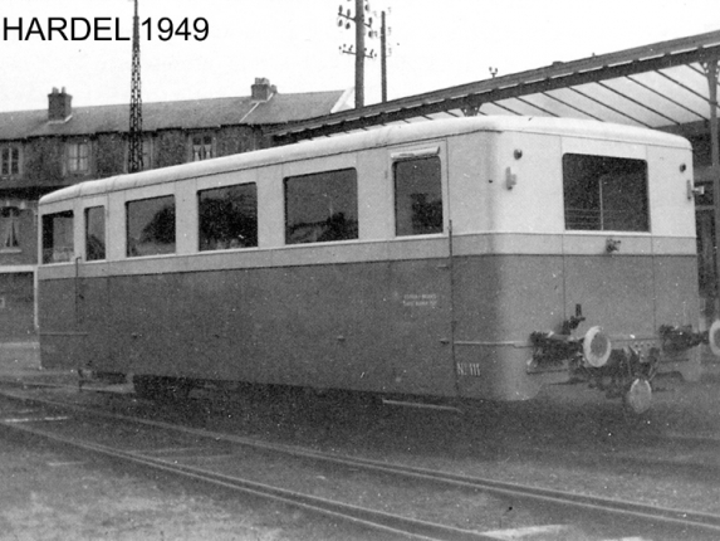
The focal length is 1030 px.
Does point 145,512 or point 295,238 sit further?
point 295,238

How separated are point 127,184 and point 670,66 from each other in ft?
24.0

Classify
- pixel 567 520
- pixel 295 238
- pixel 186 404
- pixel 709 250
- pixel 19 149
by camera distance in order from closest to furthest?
pixel 567 520 → pixel 295 238 → pixel 186 404 → pixel 709 250 → pixel 19 149

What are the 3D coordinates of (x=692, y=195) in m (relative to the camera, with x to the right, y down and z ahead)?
(3.35, -0.75, 10.36)

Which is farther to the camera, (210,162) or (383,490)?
(210,162)

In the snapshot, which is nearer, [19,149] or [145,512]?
[145,512]

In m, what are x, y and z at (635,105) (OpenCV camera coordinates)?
(4.23, -2.54, 15.85)

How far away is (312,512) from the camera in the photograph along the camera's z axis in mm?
7138

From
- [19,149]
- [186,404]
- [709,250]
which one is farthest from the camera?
[19,149]

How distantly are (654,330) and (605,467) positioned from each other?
170 cm

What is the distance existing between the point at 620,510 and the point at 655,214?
154 inches

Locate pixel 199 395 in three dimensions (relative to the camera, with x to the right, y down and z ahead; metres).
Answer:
(-2.23, 1.73, 14.29)

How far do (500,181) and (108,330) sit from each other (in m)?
6.23

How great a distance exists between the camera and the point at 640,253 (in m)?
9.67

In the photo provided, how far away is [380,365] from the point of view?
9492 mm

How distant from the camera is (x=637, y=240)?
9.66 meters

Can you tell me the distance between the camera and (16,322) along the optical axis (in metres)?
40.0

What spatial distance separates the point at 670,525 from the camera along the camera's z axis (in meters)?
6.40

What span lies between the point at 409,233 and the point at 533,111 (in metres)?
8.45

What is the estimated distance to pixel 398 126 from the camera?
372 inches

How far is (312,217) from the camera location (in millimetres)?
10158

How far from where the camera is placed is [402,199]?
933 cm

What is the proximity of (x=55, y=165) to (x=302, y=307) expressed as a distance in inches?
1471
